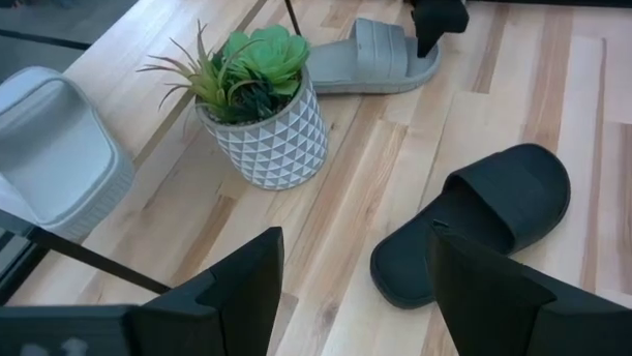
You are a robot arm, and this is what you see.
Which is nearer to us in this shot, the free black slide at (473,226) or the grey slide at (370,58)?
The free black slide

In terms of depth, which comes first from the camera: point (122,30) or the plant at (261,105)?
The plant at (261,105)

What is the distance between point (278,257) and the free black slide at (473,226), measured point to point?
0.284 m

Say the depth of point (216,240).
0.420 m

Compared with point (296,150), is point (278,257) farther from the camera?
No

Could you work out the distance between point (619,95) and the plant at (261,105)?
0.444 m

So how far away from us is point (121,183) in this picture?
0.264 m

Range to point (619,95)?
0.412 m

